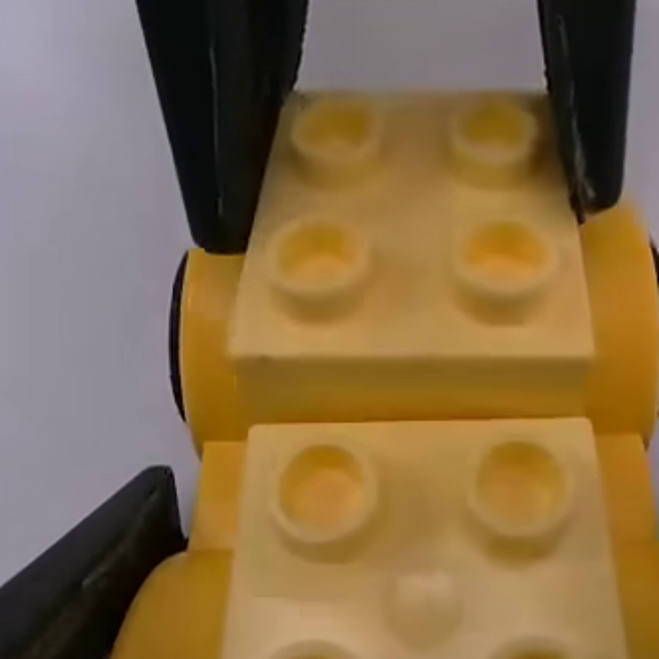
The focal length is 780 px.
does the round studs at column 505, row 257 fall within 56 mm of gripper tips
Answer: yes
